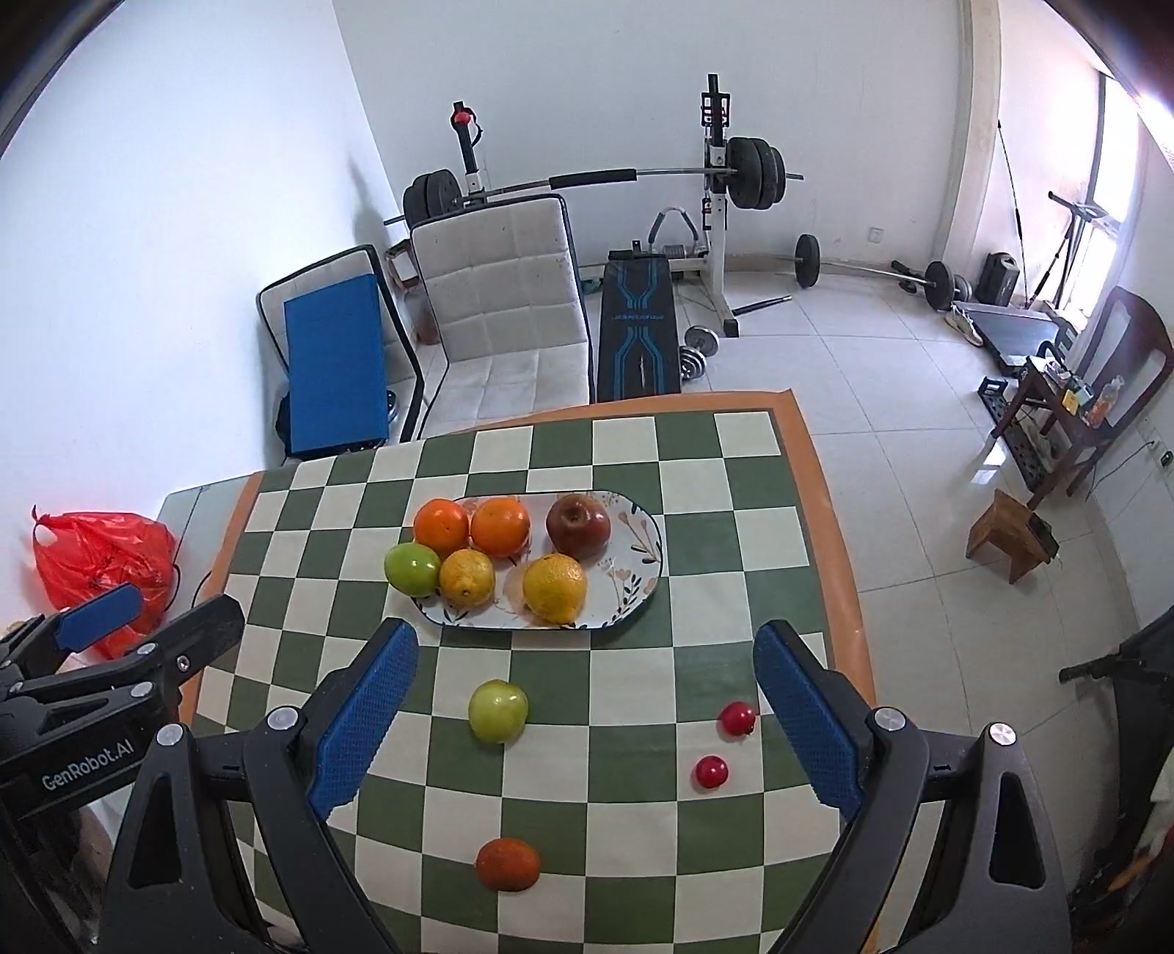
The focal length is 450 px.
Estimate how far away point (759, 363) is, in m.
1.72
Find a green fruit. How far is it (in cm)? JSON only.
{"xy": [409, 564], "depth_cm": 43.5}
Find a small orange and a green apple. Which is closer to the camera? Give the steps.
Small orange: pixel (499, 528), depth: about 46.5 cm
Green apple: pixel (499, 707), depth: about 36.8 cm
Depths: 36.8 < 46.5
Closer to the camera: green apple
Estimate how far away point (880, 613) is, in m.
1.08
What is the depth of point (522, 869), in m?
0.28
